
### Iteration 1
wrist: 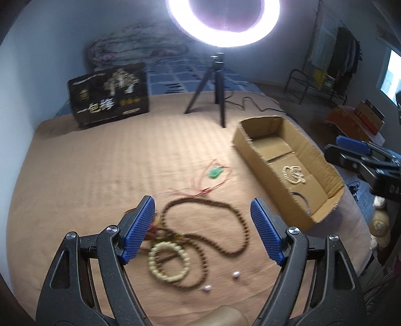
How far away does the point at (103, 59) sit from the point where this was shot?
0.710m.
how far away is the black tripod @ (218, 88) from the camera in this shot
0.378m.
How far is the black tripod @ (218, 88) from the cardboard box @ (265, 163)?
0.242m.

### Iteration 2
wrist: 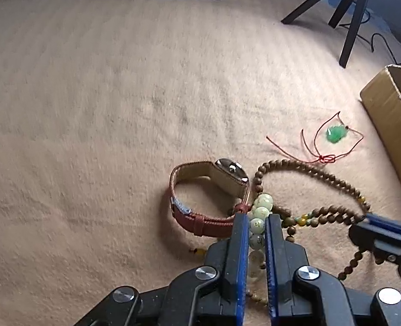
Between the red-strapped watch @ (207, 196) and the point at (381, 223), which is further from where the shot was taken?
The red-strapped watch @ (207, 196).
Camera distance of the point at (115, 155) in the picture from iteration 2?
0.204m.
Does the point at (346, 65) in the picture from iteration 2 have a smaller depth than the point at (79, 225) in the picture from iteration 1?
No.
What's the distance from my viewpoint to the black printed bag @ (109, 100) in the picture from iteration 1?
0.349m.
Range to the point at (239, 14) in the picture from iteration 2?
0.348m.
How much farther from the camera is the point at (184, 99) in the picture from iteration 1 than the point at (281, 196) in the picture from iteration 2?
0.282m.
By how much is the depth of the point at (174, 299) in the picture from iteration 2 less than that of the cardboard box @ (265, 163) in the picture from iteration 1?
0.180m.
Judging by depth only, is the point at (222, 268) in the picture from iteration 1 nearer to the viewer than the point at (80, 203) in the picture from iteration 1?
Yes.
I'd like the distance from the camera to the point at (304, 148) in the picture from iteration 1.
0.331m.
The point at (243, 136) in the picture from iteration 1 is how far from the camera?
0.299m.
